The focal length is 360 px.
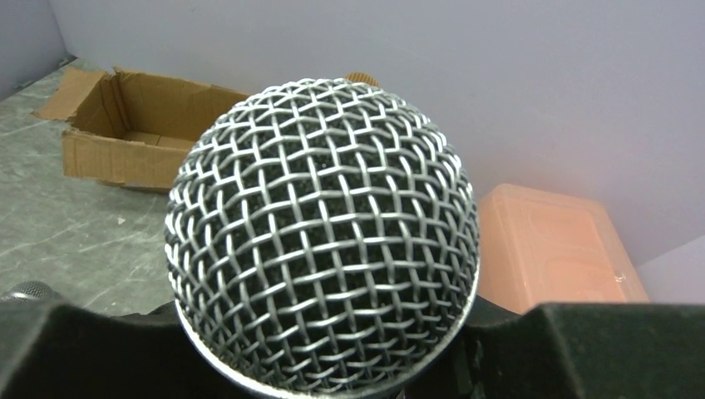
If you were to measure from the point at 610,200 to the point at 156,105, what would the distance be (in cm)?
77.2

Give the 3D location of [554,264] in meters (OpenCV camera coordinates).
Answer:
(0.255, 0.087, 0.469)

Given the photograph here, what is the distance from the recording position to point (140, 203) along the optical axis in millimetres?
596

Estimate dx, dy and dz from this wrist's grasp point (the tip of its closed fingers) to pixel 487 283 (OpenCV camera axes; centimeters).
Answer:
(18.5, 10.1, 35.2)

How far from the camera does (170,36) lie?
0.640m

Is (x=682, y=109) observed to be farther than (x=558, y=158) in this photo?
No

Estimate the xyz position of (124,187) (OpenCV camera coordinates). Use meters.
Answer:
(-0.394, -0.017, 0.600)

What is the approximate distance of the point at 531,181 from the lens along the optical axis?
1.957ft

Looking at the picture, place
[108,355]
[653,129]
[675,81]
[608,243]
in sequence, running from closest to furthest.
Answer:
[108,355] → [675,81] → [653,129] → [608,243]

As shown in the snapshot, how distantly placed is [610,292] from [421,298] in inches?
20.58

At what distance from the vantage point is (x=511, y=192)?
53.6 centimetres

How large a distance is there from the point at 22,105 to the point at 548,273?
910 millimetres

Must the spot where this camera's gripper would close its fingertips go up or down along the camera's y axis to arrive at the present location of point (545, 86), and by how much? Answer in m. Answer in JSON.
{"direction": "up", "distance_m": 0.170}

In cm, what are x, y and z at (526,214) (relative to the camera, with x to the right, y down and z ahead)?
(23.9, 2.4, 51.2)

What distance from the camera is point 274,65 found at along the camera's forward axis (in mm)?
609

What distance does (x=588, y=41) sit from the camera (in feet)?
1.424

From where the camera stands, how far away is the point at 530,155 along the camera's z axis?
56.4 centimetres

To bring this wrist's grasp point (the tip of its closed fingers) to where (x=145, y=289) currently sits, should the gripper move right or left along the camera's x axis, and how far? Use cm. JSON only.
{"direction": "left", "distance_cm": 30.5}

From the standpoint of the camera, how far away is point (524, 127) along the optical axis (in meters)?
0.537

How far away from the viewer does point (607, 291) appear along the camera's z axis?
46.4 centimetres

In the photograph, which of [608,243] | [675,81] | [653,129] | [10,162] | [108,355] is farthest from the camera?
[10,162]

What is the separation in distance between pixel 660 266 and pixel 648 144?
0.242 metres

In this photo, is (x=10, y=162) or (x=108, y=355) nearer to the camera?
(x=108, y=355)

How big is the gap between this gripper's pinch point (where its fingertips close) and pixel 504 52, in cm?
43.6

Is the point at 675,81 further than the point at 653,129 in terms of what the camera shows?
No

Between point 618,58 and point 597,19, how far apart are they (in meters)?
0.057

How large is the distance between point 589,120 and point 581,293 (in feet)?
0.773
